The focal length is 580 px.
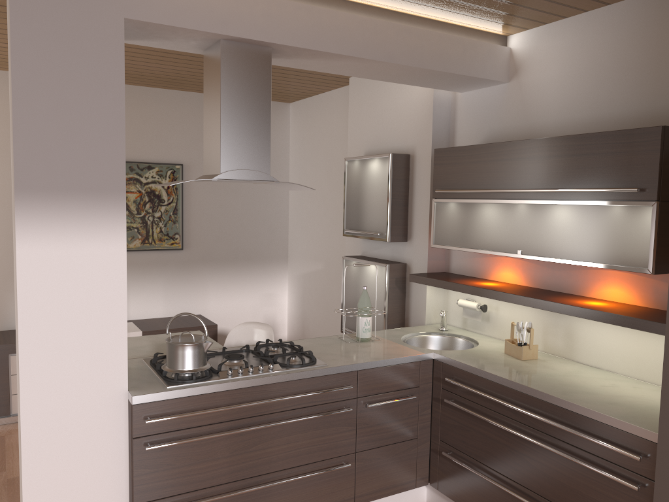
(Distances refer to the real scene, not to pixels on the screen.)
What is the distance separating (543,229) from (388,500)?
169 cm

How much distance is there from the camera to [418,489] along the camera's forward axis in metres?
3.30

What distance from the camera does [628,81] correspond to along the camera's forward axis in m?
2.75

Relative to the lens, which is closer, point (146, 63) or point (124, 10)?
point (124, 10)

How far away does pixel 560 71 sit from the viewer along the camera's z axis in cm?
308

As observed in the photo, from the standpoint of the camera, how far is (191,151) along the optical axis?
17.8 ft

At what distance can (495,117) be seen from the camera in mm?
3485

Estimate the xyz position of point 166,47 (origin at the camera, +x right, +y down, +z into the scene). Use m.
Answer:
(-0.80, -0.97, 2.75)

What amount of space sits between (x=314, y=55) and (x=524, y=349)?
1848 millimetres

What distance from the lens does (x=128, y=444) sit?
2.46 meters

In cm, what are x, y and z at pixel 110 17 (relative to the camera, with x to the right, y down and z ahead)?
(-88, -92, 228)

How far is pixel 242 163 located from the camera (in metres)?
2.69

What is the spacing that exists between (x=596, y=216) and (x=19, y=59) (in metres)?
2.43

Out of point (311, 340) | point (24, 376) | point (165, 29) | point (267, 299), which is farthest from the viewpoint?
point (267, 299)

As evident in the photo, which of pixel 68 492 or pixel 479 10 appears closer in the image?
pixel 68 492

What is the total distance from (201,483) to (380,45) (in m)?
2.25

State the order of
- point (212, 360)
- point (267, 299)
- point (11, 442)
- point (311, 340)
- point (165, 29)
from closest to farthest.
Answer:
point (165, 29)
point (212, 360)
point (311, 340)
point (11, 442)
point (267, 299)

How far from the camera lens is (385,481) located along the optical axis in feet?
10.1

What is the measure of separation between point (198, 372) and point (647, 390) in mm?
2028

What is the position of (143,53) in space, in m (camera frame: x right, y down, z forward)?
(-1.31, -1.35, 3.97)

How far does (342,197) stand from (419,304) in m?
1.49

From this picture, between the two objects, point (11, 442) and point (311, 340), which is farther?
point (11, 442)

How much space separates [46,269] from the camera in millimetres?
2247
